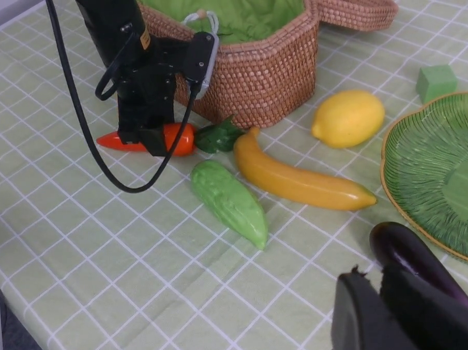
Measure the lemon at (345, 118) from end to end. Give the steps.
Actual size ≈ 8.2 cm
Edges: (314, 118), (383, 118)
Apparent size = 383 − 314 = 69 px
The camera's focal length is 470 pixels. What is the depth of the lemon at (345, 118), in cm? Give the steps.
Depth = focal length × actual size / apparent size = 470 × 8.2 / 69 = 55.9 cm
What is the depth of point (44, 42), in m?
0.893
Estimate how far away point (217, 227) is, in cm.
54.6
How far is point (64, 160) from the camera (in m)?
0.661
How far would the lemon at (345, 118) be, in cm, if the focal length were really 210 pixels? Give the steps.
Depth = focal length × actual size / apparent size = 210 × 8.2 / 69 = 25.0 cm
